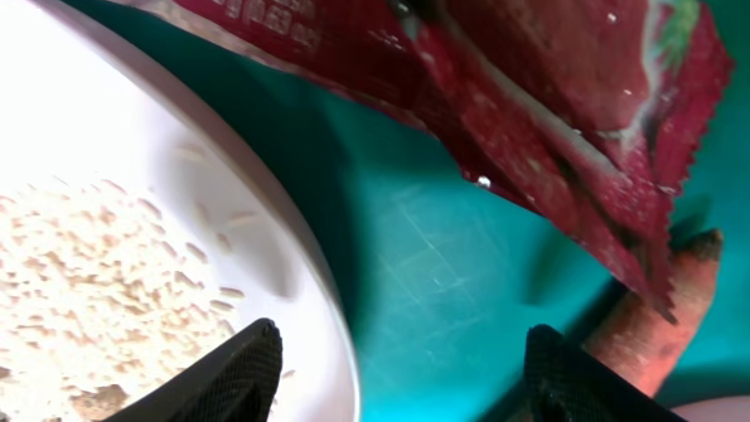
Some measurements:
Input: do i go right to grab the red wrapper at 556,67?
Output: Yes.
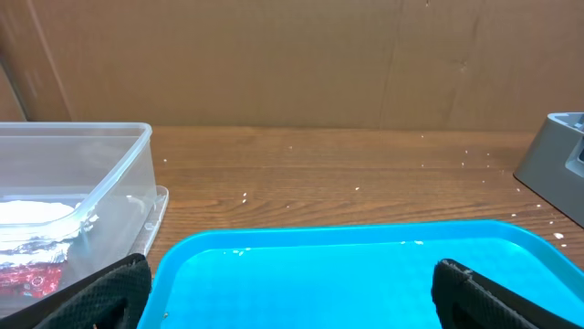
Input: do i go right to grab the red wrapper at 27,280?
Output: No.
